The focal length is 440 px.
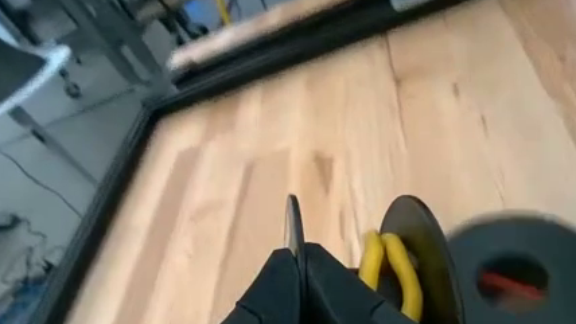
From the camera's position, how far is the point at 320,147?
0.341 metres

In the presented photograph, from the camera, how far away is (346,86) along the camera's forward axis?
383 millimetres

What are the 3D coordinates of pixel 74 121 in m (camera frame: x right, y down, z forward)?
(-1.514, -0.287, 3.015)

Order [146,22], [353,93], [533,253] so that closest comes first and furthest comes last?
1. [533,253]
2. [353,93]
3. [146,22]

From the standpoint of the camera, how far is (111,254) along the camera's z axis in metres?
0.363

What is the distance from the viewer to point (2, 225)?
89.95 inches

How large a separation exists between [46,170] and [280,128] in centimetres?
268.5

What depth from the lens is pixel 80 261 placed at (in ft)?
1.169

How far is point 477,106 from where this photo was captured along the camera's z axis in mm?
298

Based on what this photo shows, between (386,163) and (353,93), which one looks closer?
(386,163)

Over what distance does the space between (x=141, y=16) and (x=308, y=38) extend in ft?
7.327

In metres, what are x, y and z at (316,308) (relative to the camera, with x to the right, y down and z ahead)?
(0.005, 0.027, 0.079)

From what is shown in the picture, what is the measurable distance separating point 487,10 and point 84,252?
393 mm

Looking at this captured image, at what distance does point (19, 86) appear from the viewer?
59.38 inches

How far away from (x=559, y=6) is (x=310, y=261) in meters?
0.335

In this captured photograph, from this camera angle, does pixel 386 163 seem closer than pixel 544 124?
No

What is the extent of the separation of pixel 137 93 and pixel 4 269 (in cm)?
130.9

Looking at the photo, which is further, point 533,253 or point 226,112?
point 226,112

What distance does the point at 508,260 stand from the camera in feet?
0.596

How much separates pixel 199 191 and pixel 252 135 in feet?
0.233

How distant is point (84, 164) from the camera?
2386mm

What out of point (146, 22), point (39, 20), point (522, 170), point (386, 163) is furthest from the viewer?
point (39, 20)

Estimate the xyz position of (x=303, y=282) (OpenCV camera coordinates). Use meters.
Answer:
(0.003, 0.024, 0.084)
